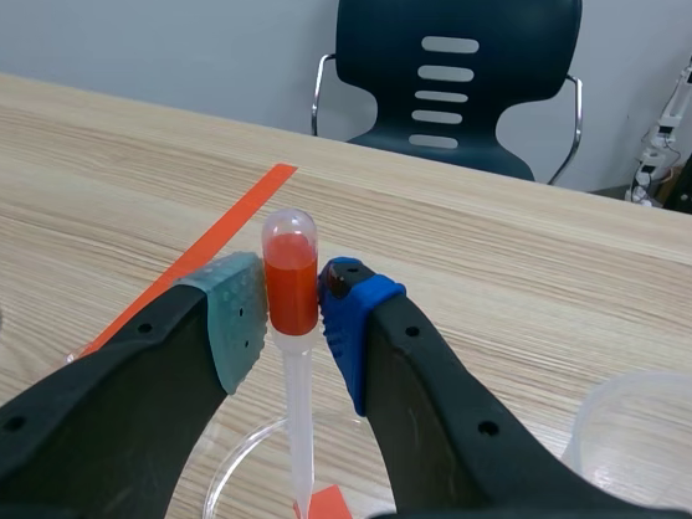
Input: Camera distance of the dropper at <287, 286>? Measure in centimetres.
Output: The camera is 11.7 cm from the dropper at <287, 286>.
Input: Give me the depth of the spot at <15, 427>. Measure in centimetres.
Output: 6.1 cm.
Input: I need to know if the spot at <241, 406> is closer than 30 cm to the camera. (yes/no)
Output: Yes.
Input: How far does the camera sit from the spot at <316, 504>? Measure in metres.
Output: Looks like 0.204 m.
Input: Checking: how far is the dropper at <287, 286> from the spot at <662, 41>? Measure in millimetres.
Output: Just about 1578 mm.
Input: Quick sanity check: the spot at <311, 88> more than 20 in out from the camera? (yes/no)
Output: Yes.
